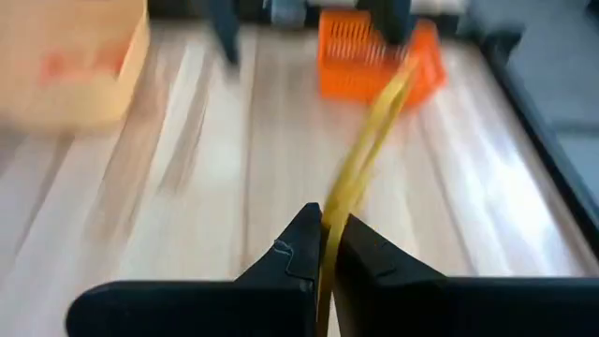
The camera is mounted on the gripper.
Find the distance between the spot at pixel 312,105 and the camera. (in m) Number only.
0.383

The spot at pixel 455,20: how much farther than the spot at pixel 255,218 (m)? Number only.
0.204

How far does the spot at pixel 499,183 lie from the point of view of this shot (m)? Number only.
0.341

